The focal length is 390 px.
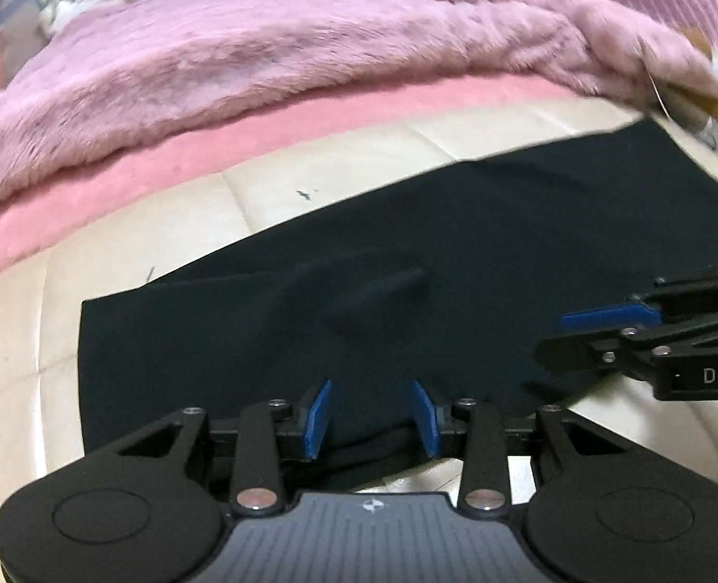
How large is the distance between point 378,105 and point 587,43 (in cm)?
43.4

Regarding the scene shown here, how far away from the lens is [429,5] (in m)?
0.440

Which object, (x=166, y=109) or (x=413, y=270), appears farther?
(x=166, y=109)

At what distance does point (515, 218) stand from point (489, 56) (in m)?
0.370

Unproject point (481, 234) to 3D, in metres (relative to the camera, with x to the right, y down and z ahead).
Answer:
(0.085, -0.040, 0.260)

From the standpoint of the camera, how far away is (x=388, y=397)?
18.2 centimetres

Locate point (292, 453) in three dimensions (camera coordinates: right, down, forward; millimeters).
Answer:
(-17, 42, 94)

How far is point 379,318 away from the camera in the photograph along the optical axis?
0.213 meters

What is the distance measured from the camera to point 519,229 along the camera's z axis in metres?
0.262

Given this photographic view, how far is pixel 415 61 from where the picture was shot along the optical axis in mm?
436

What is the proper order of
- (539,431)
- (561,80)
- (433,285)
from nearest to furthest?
(539,431), (433,285), (561,80)

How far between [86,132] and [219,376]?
0.332 meters

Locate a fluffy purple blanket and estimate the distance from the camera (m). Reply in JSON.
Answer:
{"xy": [266, 61], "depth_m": 0.376}

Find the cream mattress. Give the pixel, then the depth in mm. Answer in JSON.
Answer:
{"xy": [277, 190], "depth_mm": 305}

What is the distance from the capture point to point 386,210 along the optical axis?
0.272 m

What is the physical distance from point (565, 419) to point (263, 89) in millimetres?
429

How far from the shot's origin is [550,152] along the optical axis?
1.088 feet

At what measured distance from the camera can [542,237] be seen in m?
0.257

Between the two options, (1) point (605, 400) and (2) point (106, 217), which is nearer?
(1) point (605, 400)

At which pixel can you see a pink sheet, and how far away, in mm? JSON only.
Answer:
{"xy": [110, 180], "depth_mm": 330}
